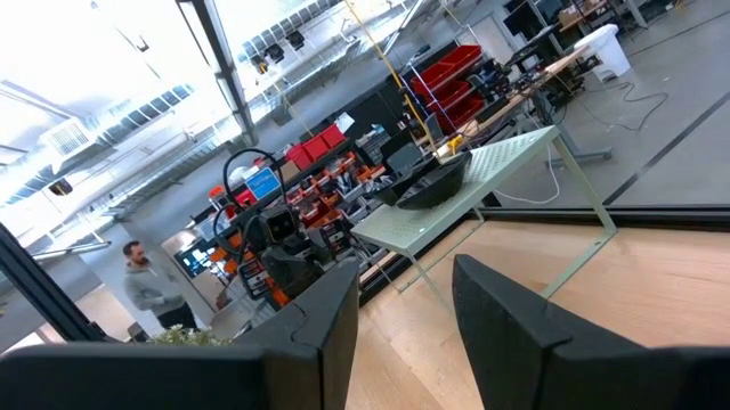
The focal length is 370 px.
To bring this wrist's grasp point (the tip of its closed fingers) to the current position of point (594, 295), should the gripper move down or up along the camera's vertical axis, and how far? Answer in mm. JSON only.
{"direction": "down", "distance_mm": 71}

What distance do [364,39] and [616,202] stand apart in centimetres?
349.3

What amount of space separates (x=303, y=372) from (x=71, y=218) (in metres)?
4.733

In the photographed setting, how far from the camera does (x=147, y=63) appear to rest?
3159 mm

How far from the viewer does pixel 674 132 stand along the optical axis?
2.391m

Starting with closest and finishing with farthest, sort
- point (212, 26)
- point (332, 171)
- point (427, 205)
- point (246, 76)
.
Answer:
point (427, 205), point (332, 171), point (212, 26), point (246, 76)

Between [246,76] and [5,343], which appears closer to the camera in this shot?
[5,343]

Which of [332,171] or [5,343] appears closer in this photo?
[332,171]

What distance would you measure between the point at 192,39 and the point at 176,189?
5.943 feet

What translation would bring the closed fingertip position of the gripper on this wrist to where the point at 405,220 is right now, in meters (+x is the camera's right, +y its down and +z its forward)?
(0.040, -0.002, 0.381)

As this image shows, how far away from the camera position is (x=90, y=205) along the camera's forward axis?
3861 millimetres

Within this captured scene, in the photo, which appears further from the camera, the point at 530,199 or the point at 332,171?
the point at 530,199

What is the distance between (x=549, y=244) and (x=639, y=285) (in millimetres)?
168

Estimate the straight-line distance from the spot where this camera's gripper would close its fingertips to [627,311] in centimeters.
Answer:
32.6

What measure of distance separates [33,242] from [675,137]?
18.097 ft

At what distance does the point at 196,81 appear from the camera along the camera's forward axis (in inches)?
142.83

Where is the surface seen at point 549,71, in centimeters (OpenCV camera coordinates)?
(133.9, -100.6, 269.6)

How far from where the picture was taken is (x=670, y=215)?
1.232ft

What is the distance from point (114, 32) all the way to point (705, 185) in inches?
150.56

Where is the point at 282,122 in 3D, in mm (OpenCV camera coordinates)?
(-1026, -1034, 4462)

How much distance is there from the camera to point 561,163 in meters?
3.106

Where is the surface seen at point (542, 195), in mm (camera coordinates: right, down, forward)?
(1329, -95, 2791)

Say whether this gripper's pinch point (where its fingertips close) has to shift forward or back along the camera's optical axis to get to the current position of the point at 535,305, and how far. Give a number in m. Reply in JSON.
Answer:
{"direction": "back", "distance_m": 0.037}

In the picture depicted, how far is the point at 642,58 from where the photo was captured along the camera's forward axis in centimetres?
419.2

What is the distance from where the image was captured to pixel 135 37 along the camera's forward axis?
2848 millimetres

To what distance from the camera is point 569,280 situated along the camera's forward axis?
42.0 cm

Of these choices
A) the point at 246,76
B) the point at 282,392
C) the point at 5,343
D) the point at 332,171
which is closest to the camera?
the point at 282,392
